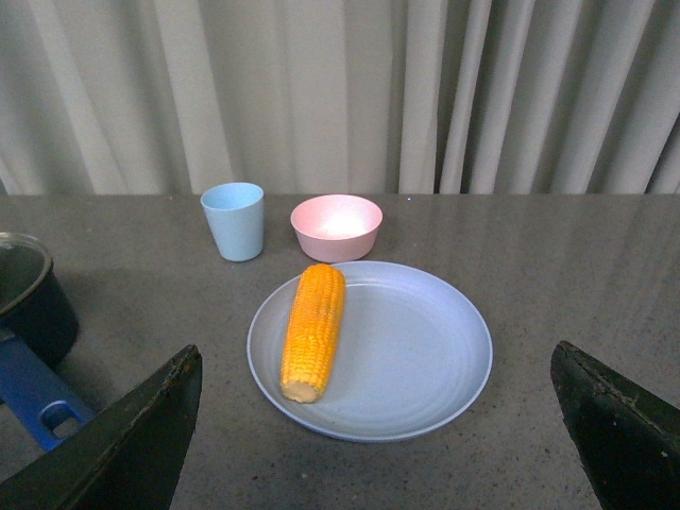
Q: To carry the pot handle over to the corn, should the arm head toward the right side of the frame?
A: yes
Q: With y measured downward from the top of the image, whose center has the higher y number, the corn or the pot handle?
A: the pot handle
Q: Setting something down next to the corn but not between the pot handle and the corn, which side of the corn should it go, right or left?
A: right
Q: Would the corn have a bigger row number than the pot handle in an image array where row 0 is the top?
A: no
